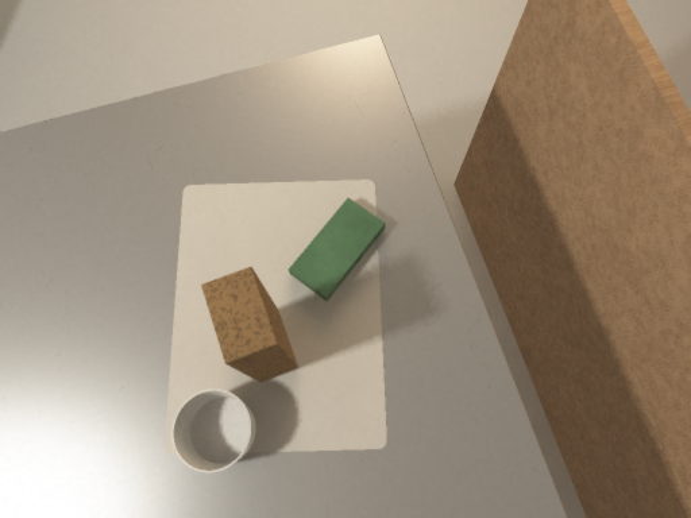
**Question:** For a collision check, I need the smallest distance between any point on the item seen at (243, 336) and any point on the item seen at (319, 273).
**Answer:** 4.4 cm

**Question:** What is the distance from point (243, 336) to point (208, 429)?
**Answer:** 20.7 cm

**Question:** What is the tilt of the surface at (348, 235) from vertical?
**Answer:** 90°

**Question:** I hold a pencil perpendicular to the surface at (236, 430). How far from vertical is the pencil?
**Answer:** 0°

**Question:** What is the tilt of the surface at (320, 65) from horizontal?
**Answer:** 0°

